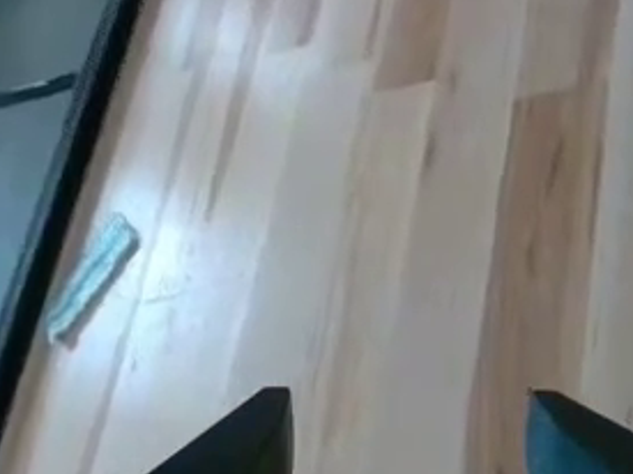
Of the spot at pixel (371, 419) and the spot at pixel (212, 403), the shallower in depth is the spot at pixel (371, 419).
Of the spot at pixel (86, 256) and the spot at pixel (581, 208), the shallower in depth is the spot at pixel (581, 208).
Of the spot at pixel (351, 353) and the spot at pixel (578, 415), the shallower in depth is the spot at pixel (578, 415).
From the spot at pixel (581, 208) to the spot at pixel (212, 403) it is 204 mm.
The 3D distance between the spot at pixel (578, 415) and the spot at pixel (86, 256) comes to 447 mm.
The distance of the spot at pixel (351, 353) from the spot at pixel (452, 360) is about 53 mm.
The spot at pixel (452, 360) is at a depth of 308 mm.
